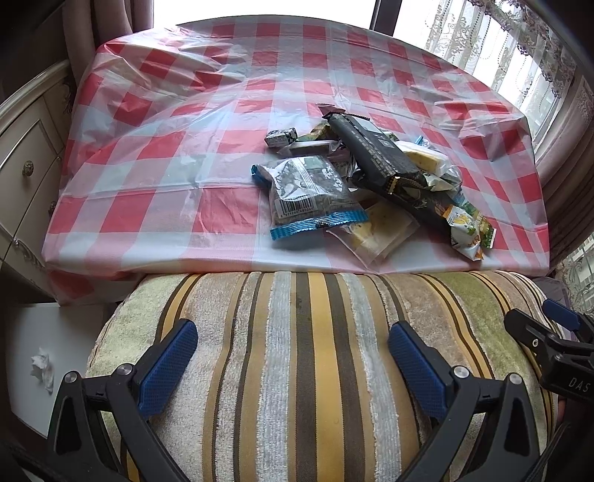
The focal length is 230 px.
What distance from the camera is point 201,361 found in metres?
0.096

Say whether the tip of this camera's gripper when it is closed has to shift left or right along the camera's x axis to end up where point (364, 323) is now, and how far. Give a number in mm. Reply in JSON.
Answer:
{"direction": "right", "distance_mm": 38}

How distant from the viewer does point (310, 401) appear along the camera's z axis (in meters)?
0.080

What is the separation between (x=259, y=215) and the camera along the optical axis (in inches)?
7.81

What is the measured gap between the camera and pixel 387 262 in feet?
0.584

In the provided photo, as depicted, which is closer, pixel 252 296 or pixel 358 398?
pixel 358 398

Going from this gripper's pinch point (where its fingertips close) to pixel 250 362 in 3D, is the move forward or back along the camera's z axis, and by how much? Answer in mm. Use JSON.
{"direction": "back", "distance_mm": 35}

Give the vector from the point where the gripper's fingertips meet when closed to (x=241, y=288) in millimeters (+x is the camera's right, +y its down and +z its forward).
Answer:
(-31, -14, 5)

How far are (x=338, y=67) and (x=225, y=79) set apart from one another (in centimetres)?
25.5

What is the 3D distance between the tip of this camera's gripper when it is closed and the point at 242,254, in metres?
0.065

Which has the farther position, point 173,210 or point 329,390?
point 173,210

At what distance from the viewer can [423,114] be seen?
0.373 meters

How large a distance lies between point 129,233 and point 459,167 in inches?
18.76

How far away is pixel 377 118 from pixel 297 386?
41.2cm

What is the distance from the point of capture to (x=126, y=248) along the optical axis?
0.164 meters

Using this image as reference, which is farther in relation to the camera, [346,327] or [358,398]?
[346,327]

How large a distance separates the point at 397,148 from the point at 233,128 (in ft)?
0.686

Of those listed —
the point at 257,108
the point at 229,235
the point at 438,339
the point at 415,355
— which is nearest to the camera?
the point at 415,355

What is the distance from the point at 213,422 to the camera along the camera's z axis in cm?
7.0

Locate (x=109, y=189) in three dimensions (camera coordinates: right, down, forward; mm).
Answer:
(-221, -78, 200)

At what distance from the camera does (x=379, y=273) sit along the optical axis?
0.171 m

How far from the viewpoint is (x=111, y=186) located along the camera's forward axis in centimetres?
20.2

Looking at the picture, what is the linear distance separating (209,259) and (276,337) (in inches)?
3.42

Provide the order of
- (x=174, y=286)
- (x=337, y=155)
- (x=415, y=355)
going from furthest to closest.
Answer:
1. (x=337, y=155)
2. (x=174, y=286)
3. (x=415, y=355)

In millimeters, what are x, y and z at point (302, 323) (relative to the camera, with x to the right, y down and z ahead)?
(4, 35, 112)

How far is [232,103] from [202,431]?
41.1 centimetres

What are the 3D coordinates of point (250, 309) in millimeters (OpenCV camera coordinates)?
(-23, 30, 120)
